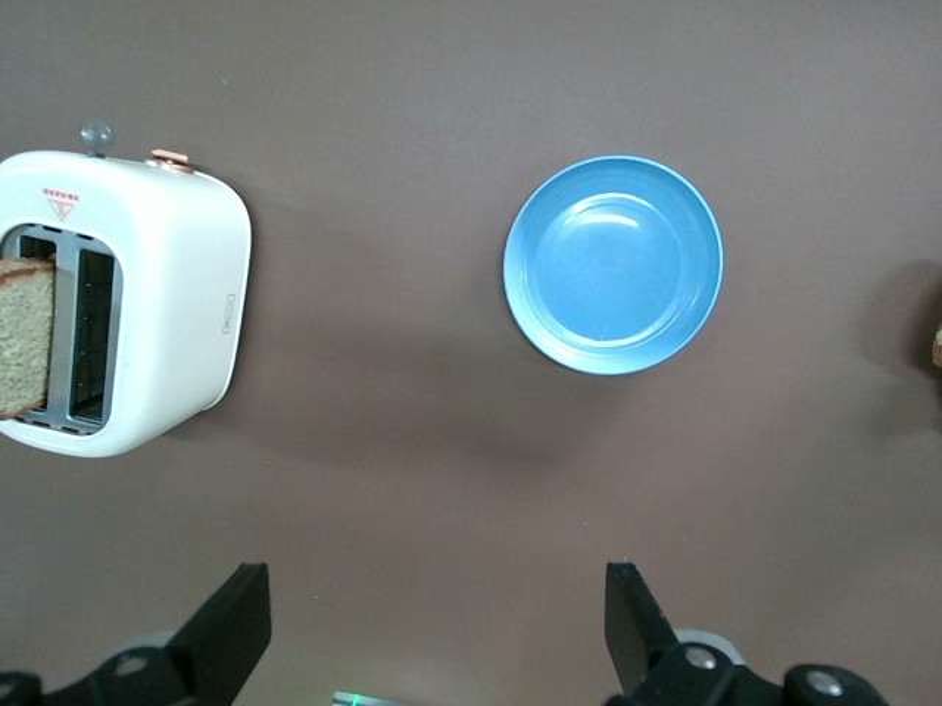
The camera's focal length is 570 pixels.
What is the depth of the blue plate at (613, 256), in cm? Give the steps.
Actual span ≈ 19.9 cm
Opposite edges: (613, 156), (613, 374)
Span in the image = 374 − 156 = 218 px
Distance from the camera = focal length × actual span / span in the image = 570 × 19.9 / 218 = 52.0 cm
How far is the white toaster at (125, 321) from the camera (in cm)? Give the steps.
Actual span ≈ 21.5 cm
Opposite edges: (125, 161), (125, 450)
Span in the image = 450 − 161 = 289 px
Distance from the camera = focal length × actual span / span in the image = 570 × 21.5 / 289 = 42.4 cm
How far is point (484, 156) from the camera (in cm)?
52.7
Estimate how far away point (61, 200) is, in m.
0.387
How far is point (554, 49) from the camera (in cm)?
50.5
